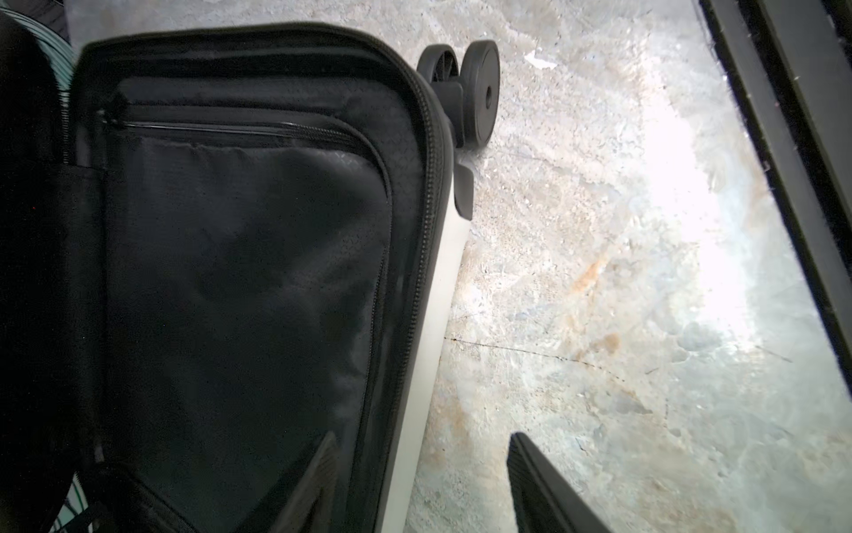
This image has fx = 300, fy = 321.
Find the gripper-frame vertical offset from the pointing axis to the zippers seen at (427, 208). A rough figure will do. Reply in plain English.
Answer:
The gripper's vertical error to the zippers seen at (427, 208), expressed in its own frame, is 2 inches up.
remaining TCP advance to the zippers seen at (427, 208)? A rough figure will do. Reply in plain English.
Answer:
The gripper's remaining advance to be level with the zippers seen at (427, 208) is 2 inches.
